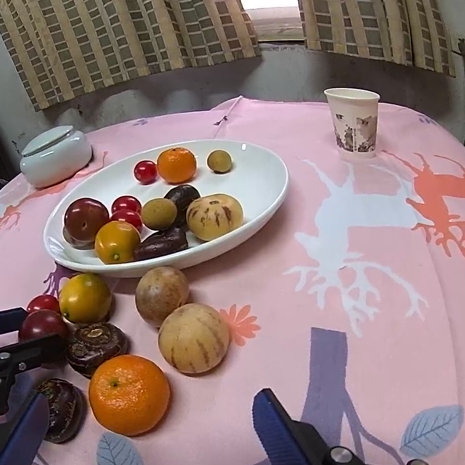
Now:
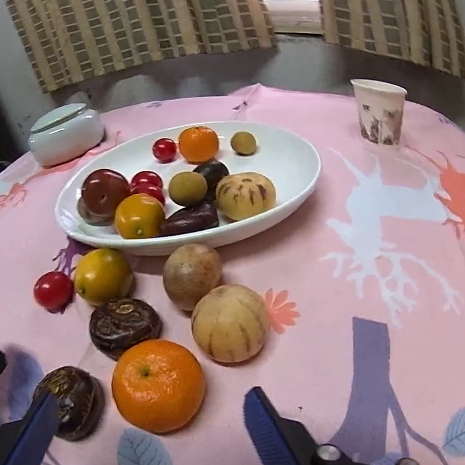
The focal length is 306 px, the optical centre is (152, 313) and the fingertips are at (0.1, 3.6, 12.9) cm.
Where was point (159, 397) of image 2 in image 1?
[126, 404]
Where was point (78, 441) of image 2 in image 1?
[63, 444]
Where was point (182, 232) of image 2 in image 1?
[153, 256]
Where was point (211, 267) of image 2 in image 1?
[177, 288]
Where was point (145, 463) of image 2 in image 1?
[120, 462]
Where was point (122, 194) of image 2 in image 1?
[101, 221]
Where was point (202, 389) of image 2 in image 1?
[166, 397]
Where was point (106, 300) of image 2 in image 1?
[82, 323]
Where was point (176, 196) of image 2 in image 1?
[149, 222]
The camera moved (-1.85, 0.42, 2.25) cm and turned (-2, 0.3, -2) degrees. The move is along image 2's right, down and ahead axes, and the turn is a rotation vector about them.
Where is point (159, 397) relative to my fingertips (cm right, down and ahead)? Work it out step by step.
Same point in image 1: (126, 404)
Lens distortion: small
With the camera's turn undone = (126, 404) rotated by (2, -0.3, 2) degrees = (122, 392)
Parallax in x = 122 − 159 = -37 px
Pixels from centre = 122 − 152 = -30 px
Depth = (focal length × move right − pixels from centre × move ahead) ÷ parallax = (306 × (-1.85) − (-30) × 2.25) ÷ (-37) = (-566.1 − (-67.5)) ÷ (-37) = -498.6 ÷ (-37) = 13.5 cm
Right of the camera = (x − centre x) × depth ÷ focal length = (159 − 152) × 13.5 ÷ 306 = 0.3 cm
Down from the camera = (y − centre y) × depth ÷ focal length = (397 − 313) × 13.5 ÷ 306 = 3.7 cm
Offset = (right, down, depth) − fingertips = (0.3, 3.7, 13.5) − (0.1, 3.6, 12.9) = (0.2, 0.1, 0.6) cm
Would closing now pinch that exact spot? maybe
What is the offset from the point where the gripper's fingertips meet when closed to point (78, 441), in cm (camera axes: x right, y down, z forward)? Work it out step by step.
Same point in image 1: (63, 444)
Lens distortion: too large to triangulate
Estimated depth ≈ 15.5 cm
Right of the camera ≈ -4.1 cm
Down from the camera ≈ 7.1 cm
Offset = (right, down, depth) − fingertips = (-4.1, 7.1, 15.5) − (0.1, 3.6, 12.9) = (-4.2, 3.5, 2.6) cm
Would closing now pinch that exact spot? no
